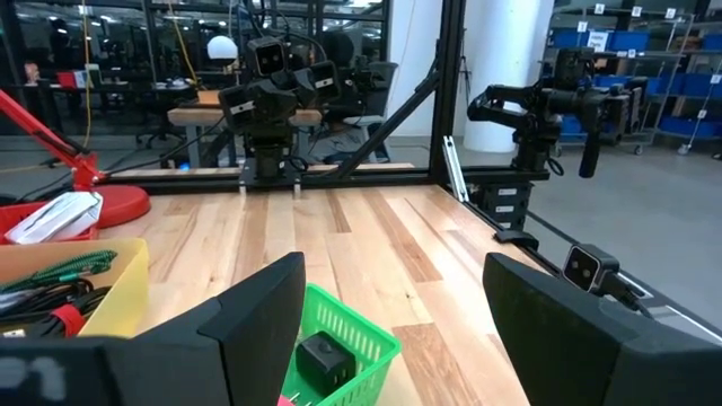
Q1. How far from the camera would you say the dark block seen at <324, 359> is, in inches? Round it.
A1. 11 in

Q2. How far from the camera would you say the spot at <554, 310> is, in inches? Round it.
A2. 3 in

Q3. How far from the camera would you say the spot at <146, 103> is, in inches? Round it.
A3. 142 in

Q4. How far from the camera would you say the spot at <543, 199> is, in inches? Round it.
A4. 123 in

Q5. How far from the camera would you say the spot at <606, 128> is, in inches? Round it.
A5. 27 in

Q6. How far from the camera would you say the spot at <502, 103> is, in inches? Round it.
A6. 36 in

